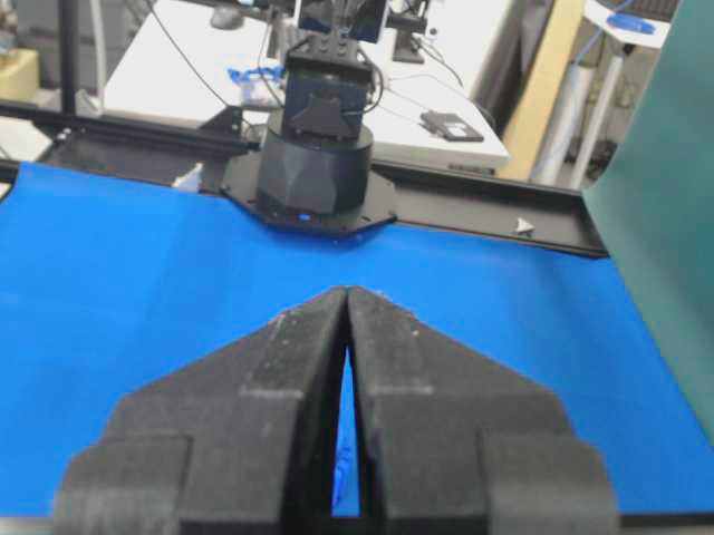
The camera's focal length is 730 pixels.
the surface at 42,247 / the surface at 132,74 distance (mm): 599
the surface at 132,74 distance to camera (mm): 1183
nearest to cam (the surface at 42,247|the surface at 167,184): surface at 42,247
distance camera to the surface at 382,171 (mm): 957
farthest of the surface at 647,405 and the surface at 557,134: surface at 557,134
Euclidean the surface at 557,134–the surface at 167,184 (mm): 1927
line length the surface at 442,193 to the surface at 382,171 (mm): 85
